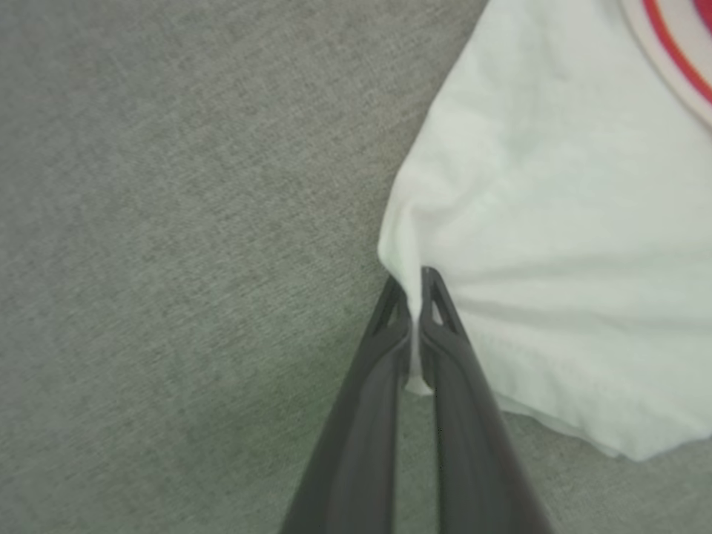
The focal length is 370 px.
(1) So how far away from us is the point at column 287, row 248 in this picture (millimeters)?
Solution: around 103 millimeters
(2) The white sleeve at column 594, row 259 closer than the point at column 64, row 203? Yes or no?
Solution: yes
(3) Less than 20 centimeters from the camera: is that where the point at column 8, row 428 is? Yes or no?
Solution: yes
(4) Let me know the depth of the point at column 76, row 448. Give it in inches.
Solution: around 4.7 inches
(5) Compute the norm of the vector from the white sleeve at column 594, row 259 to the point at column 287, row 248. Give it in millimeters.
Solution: around 84 millimeters
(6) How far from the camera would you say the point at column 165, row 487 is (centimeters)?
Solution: around 11.6 centimeters
